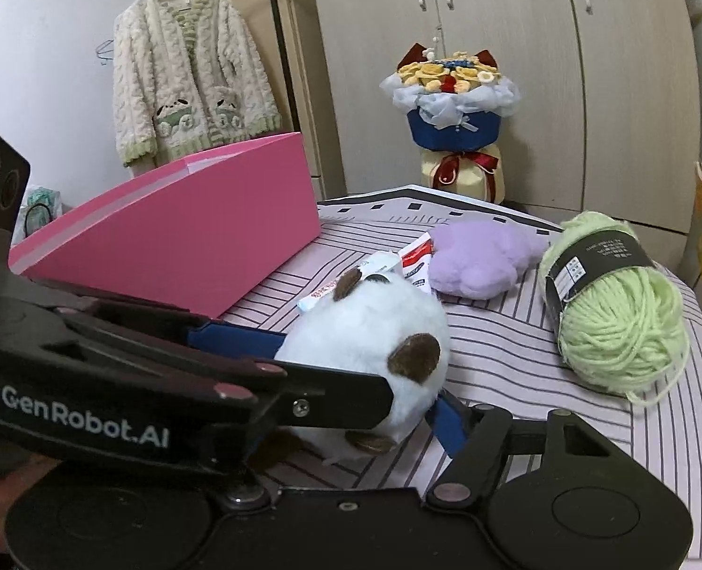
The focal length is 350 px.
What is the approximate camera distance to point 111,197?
0.329m

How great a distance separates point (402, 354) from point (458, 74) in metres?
0.648

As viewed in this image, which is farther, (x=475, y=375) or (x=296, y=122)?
(x=296, y=122)

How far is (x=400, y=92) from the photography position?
0.608 meters

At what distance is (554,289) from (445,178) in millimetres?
587

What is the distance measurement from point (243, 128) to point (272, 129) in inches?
3.98

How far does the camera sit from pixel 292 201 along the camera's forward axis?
0.320m

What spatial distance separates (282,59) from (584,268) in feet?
2.750

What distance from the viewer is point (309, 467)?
144 millimetres

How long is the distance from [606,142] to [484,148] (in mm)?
358

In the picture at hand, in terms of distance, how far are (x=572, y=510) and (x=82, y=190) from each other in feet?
5.604

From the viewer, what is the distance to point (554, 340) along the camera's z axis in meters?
0.190

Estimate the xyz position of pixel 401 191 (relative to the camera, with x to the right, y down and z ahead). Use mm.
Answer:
(71, -132, 482)

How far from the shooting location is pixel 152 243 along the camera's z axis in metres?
0.199

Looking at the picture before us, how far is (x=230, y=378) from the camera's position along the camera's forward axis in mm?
70

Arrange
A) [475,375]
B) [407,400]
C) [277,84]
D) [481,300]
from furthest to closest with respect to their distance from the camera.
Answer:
1. [277,84]
2. [481,300]
3. [475,375]
4. [407,400]

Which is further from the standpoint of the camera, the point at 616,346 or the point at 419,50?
the point at 419,50

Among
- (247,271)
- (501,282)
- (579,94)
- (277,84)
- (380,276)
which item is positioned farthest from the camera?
(277,84)

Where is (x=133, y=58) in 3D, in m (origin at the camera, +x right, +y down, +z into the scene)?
(-0.633, -0.689, 0.723)

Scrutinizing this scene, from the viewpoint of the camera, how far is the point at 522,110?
2.371ft

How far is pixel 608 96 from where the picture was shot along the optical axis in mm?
580

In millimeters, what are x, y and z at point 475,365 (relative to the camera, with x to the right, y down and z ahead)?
(70, 44, 184)

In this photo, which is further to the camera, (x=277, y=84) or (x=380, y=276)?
(x=277, y=84)
